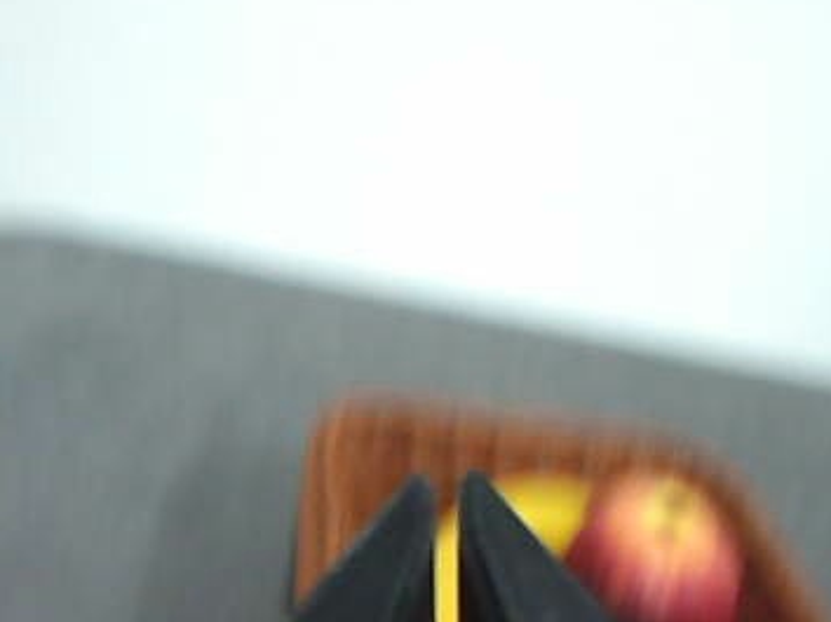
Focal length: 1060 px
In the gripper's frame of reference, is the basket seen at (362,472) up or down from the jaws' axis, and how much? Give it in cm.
down: 18.5
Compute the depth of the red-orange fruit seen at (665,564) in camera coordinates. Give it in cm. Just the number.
40.0
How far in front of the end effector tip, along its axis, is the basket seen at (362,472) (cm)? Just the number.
30.0
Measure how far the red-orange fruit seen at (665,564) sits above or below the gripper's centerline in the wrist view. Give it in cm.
down: 18.0
